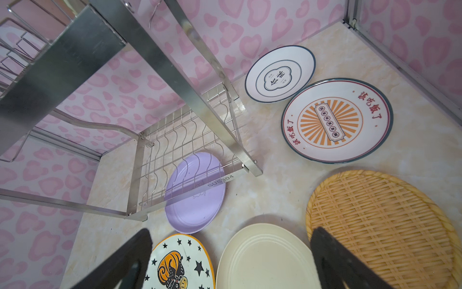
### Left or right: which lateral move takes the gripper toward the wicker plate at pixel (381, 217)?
right

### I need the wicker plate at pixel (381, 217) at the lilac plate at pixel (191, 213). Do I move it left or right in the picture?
left

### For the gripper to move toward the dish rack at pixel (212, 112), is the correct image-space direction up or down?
up

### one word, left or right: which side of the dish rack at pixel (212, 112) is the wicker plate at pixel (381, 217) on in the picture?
right

